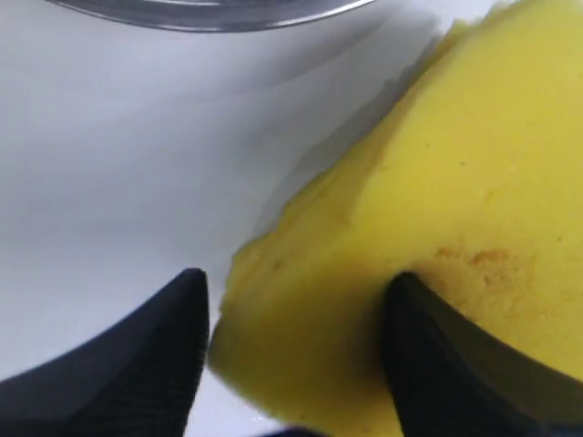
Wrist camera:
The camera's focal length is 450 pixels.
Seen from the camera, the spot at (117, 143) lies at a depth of 15.2 cm.
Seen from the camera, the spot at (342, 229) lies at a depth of 10.8 cm.
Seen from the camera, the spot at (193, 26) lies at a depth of 14.2 cm.
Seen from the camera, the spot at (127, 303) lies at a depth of 15.6 cm.
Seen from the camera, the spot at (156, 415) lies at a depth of 7.9 cm.
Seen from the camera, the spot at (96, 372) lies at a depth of 6.7 cm.
